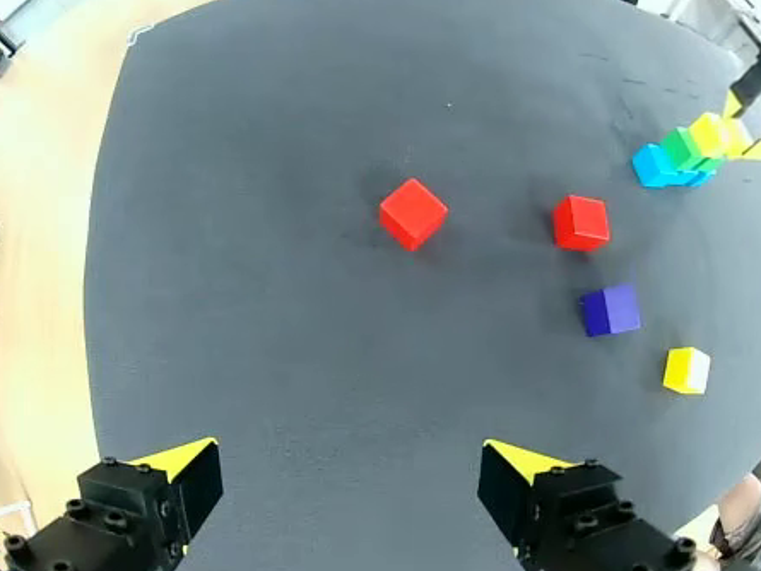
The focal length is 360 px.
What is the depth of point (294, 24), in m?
0.278
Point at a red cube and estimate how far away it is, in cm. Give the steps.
Location: (412, 212)
Opposite edges: (392, 194), (431, 233)
Apparent size = √((431 − 392)² + (233 − 194)²) = 55 px
True size ≈ 3.4 cm
Distance from the camera = focal length × true size ÷ apparent size = 360 × 3.4 ÷ 55 = 22.3 cm
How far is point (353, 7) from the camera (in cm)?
27.7
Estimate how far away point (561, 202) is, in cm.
23.2
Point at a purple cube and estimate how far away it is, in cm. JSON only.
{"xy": [611, 310], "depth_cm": 18.9}
